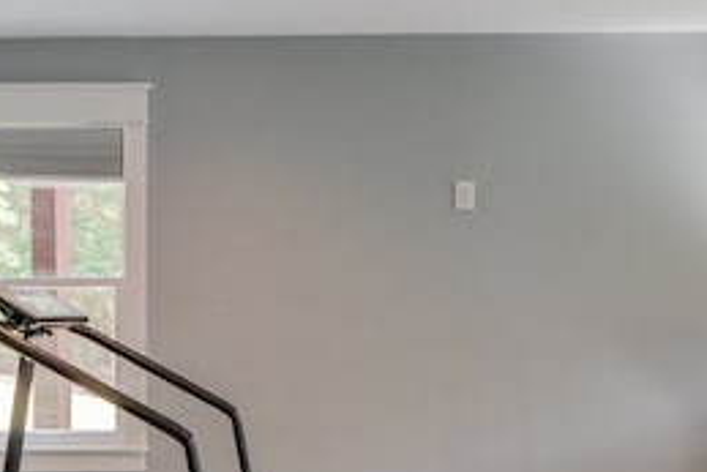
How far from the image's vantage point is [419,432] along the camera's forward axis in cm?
360

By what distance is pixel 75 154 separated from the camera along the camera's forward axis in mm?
3923

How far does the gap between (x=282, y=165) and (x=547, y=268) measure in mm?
1211

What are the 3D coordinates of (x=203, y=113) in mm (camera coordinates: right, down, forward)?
(-609, -509, 3875)

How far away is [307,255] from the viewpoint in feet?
12.3

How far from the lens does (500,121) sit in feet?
12.0

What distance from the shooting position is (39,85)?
3.96 meters

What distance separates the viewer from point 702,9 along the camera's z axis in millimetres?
3272

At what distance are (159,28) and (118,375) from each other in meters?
1.46

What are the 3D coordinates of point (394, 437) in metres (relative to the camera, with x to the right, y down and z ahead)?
(0.18, 0.86, 3.62)

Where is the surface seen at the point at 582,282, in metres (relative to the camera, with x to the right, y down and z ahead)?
(0.98, 0.20, 3.55)

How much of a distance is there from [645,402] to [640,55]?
4.84ft

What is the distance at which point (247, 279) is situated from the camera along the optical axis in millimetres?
3774

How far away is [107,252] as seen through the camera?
3.93m

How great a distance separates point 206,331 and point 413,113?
4.19 feet

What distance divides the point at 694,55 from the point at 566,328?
1283 millimetres

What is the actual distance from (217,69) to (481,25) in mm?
1144

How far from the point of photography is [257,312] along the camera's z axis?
3.75 metres
